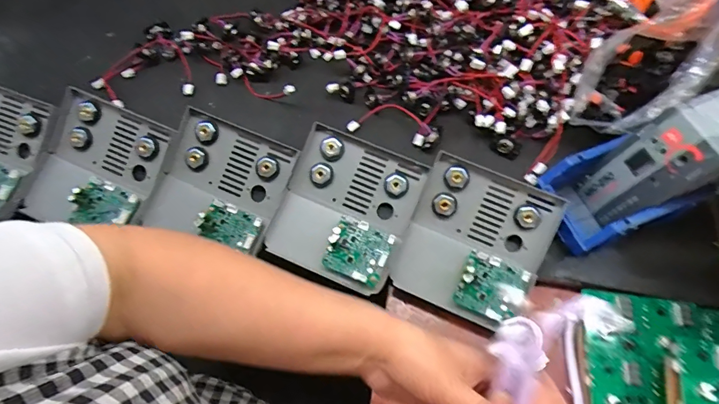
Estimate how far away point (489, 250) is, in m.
0.490
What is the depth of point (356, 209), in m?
0.503
